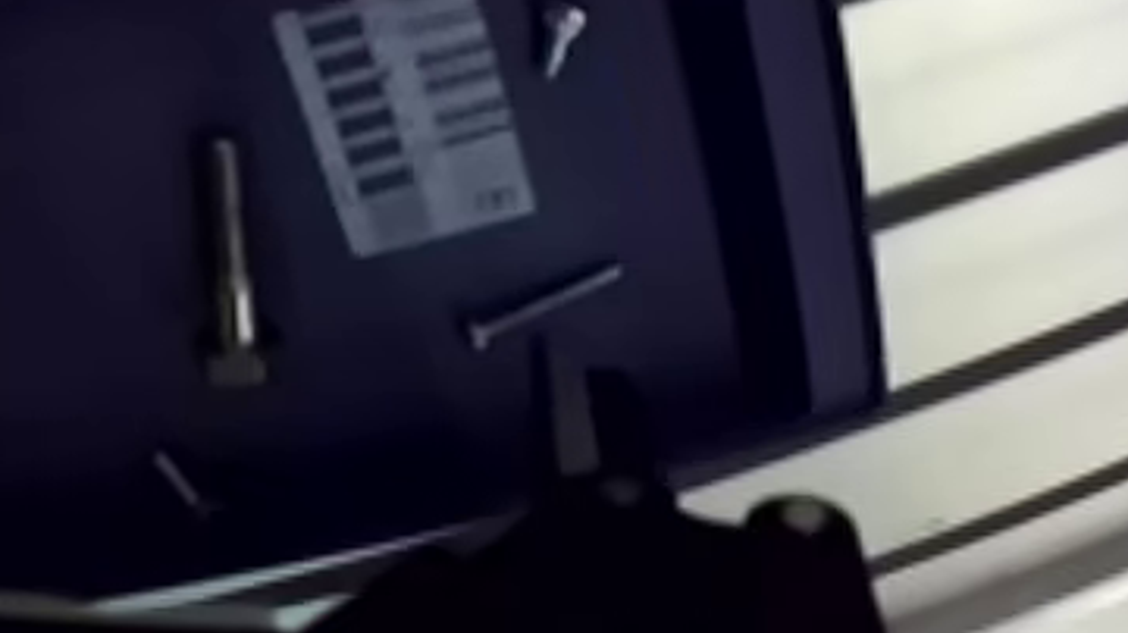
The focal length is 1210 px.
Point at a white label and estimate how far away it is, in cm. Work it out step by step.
Position in the image: (390, 57)
Opposite edges: (315, 143), (499, 82)
Size in the image = sqrt((499 - 315)^2 + (143 - 82)^2) = 194 px
Real size ≈ 3.5 cm
Distance = focal length * real size / size in the image = 1210 * 3.5 / 194 = 21.8 cm
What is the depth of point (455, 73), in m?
0.214
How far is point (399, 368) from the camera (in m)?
0.241
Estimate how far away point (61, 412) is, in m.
0.244
